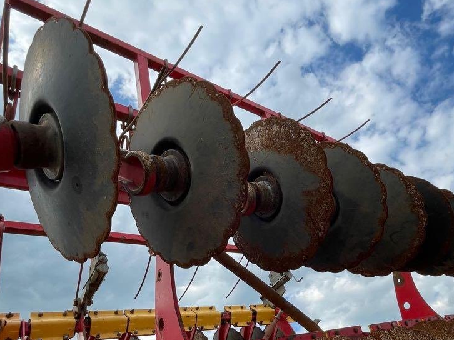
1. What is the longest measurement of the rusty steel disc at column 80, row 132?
Approximately 41.7 cm
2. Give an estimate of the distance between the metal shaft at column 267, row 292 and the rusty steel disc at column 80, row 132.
Approximately 69.6 cm
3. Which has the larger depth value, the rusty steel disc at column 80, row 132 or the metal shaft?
The metal shaft
